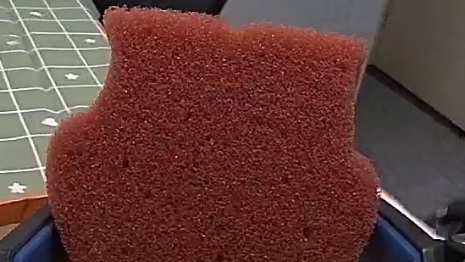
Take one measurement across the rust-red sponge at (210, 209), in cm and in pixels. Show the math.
Physical span ≈ 5.9 cm
Opposite edges: (49, 200), (373, 220)
Span in the image = √((373 - 49)² + (220 - 200)²) = 325 px
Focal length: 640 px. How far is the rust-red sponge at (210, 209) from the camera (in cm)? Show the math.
Depth = focal length × physical span / span in the image = 640 × 5.9 / 325 = 11.6 cm
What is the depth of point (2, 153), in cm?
47.7
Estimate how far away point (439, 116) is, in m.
2.705
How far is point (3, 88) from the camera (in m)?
0.579
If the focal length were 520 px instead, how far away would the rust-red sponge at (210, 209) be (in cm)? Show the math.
Depth = focal length × physical span / span in the image = 520 × 5.9 / 325 = 9.4 cm
